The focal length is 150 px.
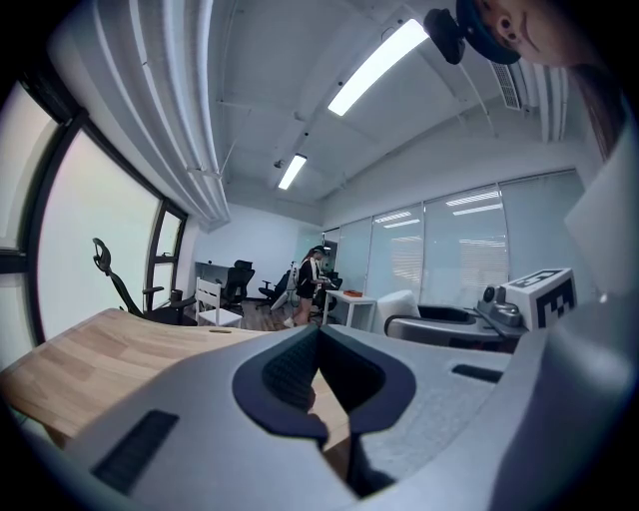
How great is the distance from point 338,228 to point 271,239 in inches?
77.24

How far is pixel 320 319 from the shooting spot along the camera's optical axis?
3.303m

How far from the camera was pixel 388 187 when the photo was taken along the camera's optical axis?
8.971 feet

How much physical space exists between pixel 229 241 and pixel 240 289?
161.8 centimetres

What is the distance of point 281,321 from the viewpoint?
2907 mm

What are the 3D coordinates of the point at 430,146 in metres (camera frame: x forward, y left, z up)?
(1.917, -1.939, 1.864)

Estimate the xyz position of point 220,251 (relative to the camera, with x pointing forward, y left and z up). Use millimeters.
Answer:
(3516, 2570, 64)

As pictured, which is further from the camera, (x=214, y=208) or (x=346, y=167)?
(x=346, y=167)

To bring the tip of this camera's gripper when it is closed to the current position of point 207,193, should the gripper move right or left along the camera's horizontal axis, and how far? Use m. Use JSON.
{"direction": "left", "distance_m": 1.674}

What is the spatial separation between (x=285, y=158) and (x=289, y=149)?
311 millimetres

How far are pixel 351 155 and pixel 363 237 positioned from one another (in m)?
1.777

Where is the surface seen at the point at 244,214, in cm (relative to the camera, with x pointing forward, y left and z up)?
(383.8, 206.2, 109.0)

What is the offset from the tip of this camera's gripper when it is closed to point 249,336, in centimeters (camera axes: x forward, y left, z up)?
(60.5, 38.7, -40.1)

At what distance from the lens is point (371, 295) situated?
2.756 meters

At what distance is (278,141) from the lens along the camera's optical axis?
7.918 ft

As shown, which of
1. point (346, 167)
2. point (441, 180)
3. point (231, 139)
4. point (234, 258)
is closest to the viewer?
point (441, 180)

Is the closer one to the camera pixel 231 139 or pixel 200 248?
pixel 231 139

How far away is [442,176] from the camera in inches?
70.30

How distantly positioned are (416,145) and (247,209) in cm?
426.9

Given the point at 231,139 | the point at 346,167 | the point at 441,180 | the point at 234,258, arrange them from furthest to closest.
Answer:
the point at 234,258
the point at 346,167
the point at 231,139
the point at 441,180

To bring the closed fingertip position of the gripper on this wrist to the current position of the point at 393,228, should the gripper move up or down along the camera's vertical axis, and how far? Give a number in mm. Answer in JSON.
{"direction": "up", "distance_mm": 521}

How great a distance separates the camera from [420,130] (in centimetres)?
180.7

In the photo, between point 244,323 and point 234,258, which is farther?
point 234,258

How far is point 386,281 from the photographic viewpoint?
2.523 metres

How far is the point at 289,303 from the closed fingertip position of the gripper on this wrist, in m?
4.479

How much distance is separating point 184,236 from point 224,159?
1.785 m

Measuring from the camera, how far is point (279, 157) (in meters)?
2.882
